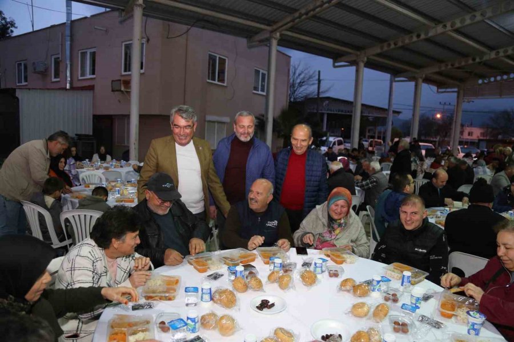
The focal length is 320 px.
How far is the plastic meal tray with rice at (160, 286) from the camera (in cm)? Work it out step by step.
Endpoints: (143, 286), (179, 286)
Physical size ≈ 22.3 cm
Size in the image = 179 - 143 = 36 px
Depth = focal length · physical size / size in the image = 320 · 22.3 / 36 = 198.2 cm
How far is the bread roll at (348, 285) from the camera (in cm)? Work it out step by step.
Endpoints: (339, 284), (356, 284)
Physical size ≈ 10.8 cm
Size in the image = 356 - 339 = 17 px
Depth = focal length · physical size / size in the image = 320 · 10.8 / 17 = 203.3 cm
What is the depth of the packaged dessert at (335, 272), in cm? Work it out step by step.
Endpoints: (327, 270), (344, 270)
Physical size ≈ 12.4 cm
Size in the image = 344 - 327 = 17 px
Depth = focal length · physical size / size in the image = 320 · 12.4 / 17 = 233.4 cm
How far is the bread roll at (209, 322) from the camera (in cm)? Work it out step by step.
Endpoints: (200, 320), (217, 320)
Physical size ≈ 8.9 cm
Size in the image = 217 - 200 = 17 px
Depth = focal length · physical size / size in the image = 320 · 8.9 / 17 = 167.5 cm
